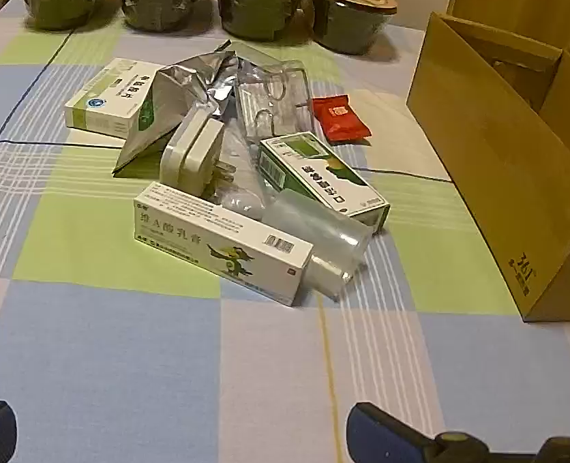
(1) camera to the spot at [283, 462] distance pls
I need it in m. Round it.
Solution: 0.27 metres
(2) Relative to the camera, is the worktop at [96, 353] nearer than the spot at [474, 118]?
Solution: Yes
(3) How much distance separates the camera from the long white carton at [223, 251] in m? Round it.
Solution: 0.35 metres
